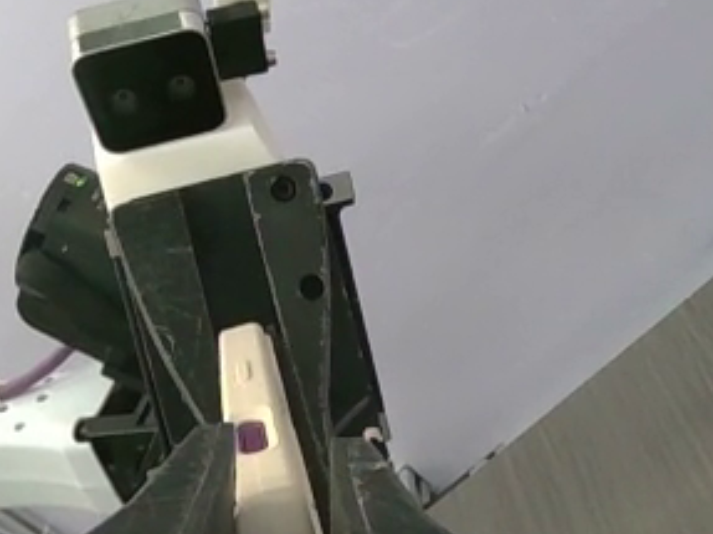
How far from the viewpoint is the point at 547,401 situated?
2.757 feet

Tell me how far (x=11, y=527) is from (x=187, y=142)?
34.2cm

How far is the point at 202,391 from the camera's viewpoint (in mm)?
260

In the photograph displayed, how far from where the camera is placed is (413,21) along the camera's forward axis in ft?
2.338

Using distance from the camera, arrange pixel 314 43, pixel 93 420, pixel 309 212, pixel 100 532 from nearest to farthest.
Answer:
pixel 100 532
pixel 309 212
pixel 93 420
pixel 314 43

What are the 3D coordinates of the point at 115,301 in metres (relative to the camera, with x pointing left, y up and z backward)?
(0.094, -0.014, -0.376)

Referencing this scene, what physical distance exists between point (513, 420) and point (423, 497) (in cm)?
10.3

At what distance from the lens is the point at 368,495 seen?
0.363 ft

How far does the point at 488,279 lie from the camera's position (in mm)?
794

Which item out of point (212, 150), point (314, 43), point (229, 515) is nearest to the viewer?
point (229, 515)

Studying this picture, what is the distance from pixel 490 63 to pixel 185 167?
1.504ft

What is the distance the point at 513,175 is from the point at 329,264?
48.5 cm

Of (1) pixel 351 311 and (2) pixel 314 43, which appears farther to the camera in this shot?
(2) pixel 314 43

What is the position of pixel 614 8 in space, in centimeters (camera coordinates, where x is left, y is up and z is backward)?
(-18.1, 18.1, -71.2)

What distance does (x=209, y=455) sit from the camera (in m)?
0.126

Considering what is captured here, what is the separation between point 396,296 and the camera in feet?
2.623

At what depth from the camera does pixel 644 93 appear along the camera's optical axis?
73.6 cm

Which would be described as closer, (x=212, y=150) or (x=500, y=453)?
(x=212, y=150)

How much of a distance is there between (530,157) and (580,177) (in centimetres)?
4.2

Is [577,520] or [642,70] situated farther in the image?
[642,70]

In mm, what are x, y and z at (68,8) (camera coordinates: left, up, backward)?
(208, 185, -701)

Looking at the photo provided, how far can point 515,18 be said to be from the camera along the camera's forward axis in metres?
0.714

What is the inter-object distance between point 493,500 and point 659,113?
1.032 ft
